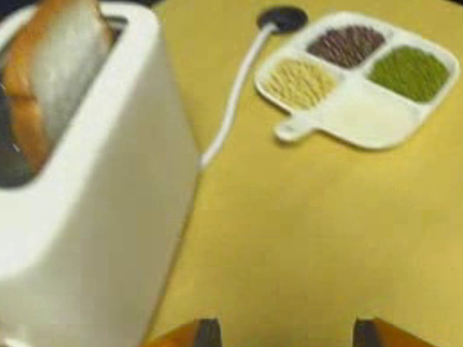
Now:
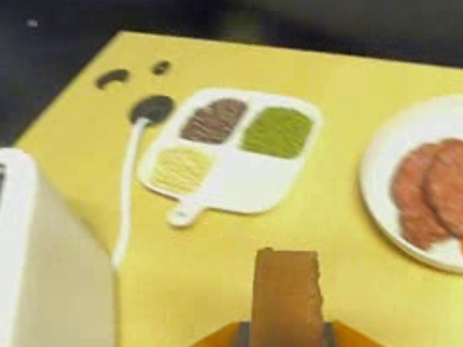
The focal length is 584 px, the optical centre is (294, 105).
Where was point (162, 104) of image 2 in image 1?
[295, 16]
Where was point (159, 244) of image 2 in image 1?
[256, 154]
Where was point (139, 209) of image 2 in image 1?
[245, 112]
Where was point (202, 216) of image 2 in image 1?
[310, 136]
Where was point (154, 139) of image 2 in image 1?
[278, 47]
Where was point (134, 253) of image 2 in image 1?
[227, 156]
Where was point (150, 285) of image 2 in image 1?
[234, 195]
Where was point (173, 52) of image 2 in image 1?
out of view
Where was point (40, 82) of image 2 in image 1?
out of view
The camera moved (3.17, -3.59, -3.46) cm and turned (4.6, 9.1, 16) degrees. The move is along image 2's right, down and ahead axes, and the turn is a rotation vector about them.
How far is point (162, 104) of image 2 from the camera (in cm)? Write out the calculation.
Match in image 1: (295, 16)
Lens distortion: too large to triangulate
Depth by eye ≈ 65.4 cm
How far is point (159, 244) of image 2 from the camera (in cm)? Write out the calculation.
Match in image 1: (256, 154)
Lens distortion: too large to triangulate
Depth by eye ≈ 48.9 cm
